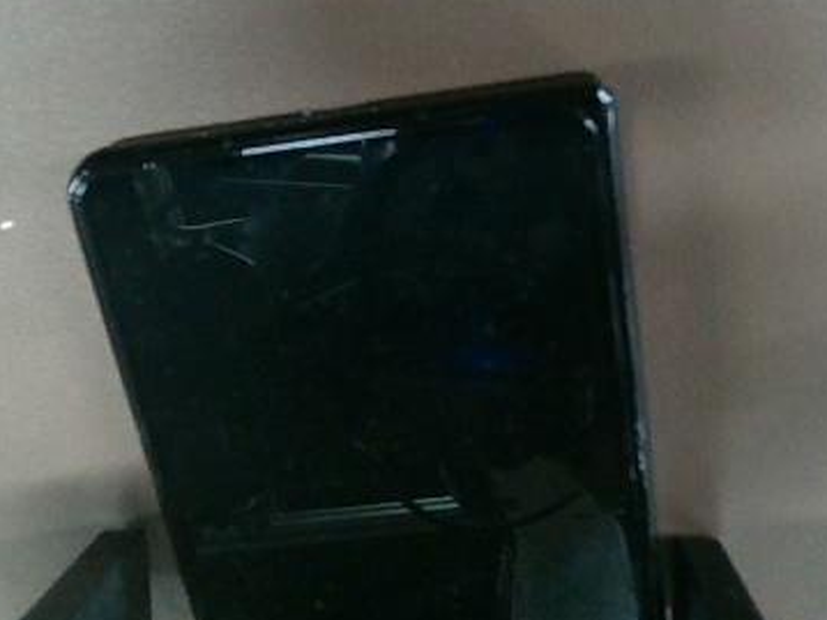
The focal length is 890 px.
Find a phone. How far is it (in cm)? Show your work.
Position in the image: (367, 305)
Endpoints: (153, 473), (644, 424)
Apparent size = sqrt((644 - 153)^2 + (473 - 424)^2) = 493 px
Real size ≈ 6.7 cm
Distance from the camera = focal length * real size / apparent size = 890 * 6.7 / 493 = 12.1 cm
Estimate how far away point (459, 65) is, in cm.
11.7
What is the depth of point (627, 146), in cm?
12.0
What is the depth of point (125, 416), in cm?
13.6
